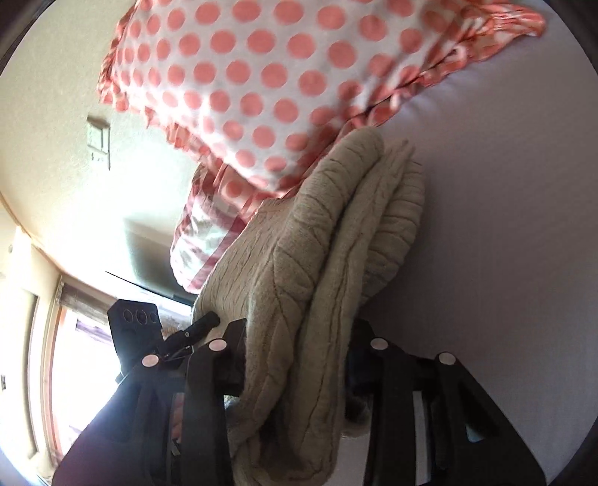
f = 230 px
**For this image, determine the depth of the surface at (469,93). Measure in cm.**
12.4 centimeters.

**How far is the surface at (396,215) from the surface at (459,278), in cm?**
5.4 centimeters.

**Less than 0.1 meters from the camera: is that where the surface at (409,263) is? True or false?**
False.

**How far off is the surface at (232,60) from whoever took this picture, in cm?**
18.1 centimeters.

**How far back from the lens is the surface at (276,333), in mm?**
79 millimeters.

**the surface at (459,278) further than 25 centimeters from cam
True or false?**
False.

